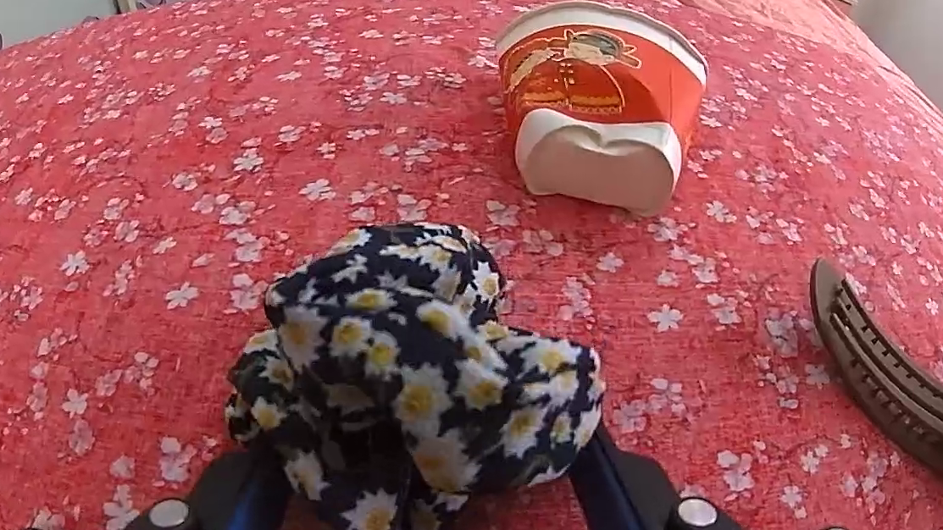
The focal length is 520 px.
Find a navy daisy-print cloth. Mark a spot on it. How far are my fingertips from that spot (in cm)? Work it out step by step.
Where the fingertips would meet: pixel (433, 425), depth: about 13.1 cm
Navy daisy-print cloth: pixel (388, 387), depth: about 8.4 cm
Ahead = object depth - fingertip depth = 8.4 - 13.1 = -4.7 cm
Right of the fingertips: about -0.7 cm
Down from the fingertips: about -1.9 cm
Straight-line distance = sqrt(ahead^2 + right^2 + down^2) = sqrt((-4.7)^2 + (-0.7)^2 + (-1.9)^2) = 5.1 cm
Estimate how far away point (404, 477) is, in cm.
9.1
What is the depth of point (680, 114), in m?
0.16
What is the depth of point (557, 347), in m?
0.09
